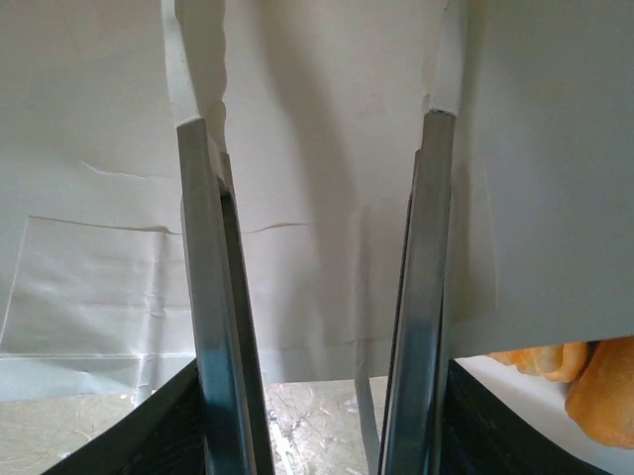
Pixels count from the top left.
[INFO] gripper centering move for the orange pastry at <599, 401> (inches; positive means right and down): [5.1, 3.1]
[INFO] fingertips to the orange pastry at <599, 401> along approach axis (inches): 2.2
